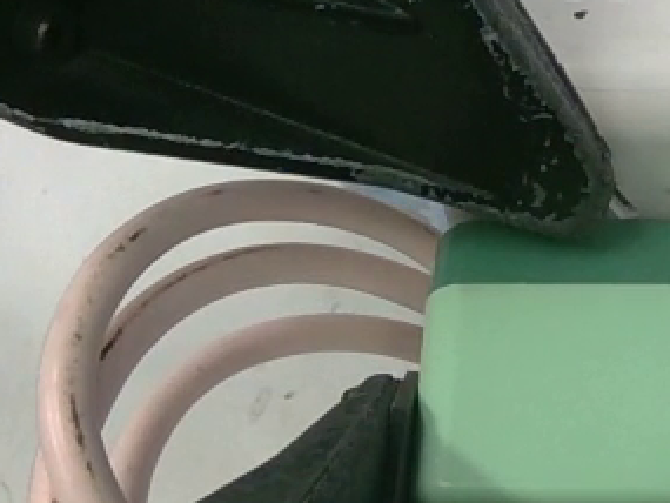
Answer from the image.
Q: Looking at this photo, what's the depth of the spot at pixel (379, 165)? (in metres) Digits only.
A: 0.136
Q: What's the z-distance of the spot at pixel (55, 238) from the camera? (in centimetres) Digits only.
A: 45.5
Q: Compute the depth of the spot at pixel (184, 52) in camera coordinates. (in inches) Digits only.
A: 5.4
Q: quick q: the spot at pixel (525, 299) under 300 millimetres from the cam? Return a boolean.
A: True
